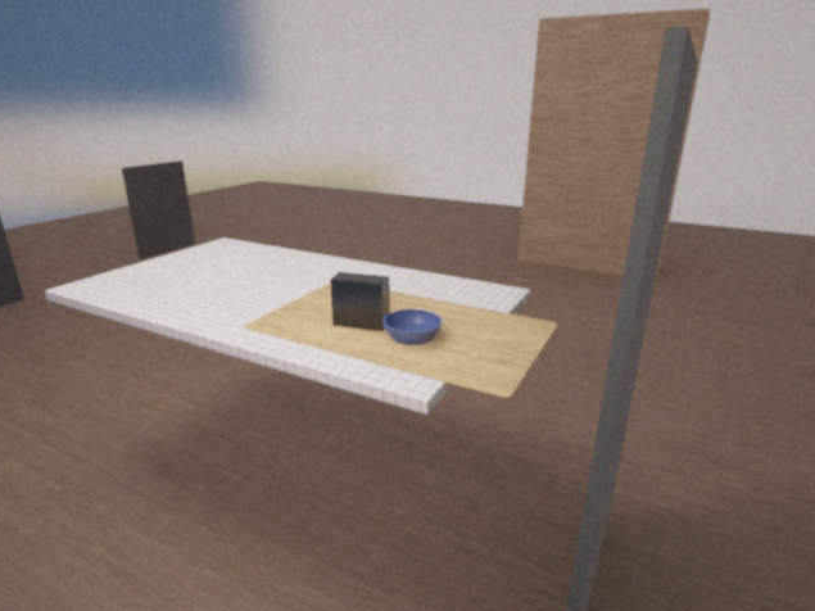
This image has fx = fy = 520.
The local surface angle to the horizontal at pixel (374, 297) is 90°.
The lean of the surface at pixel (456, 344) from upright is 90°.
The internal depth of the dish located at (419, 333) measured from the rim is 0.027 meters.
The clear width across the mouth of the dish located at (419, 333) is 0.110 meters.
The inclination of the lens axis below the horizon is 22°.
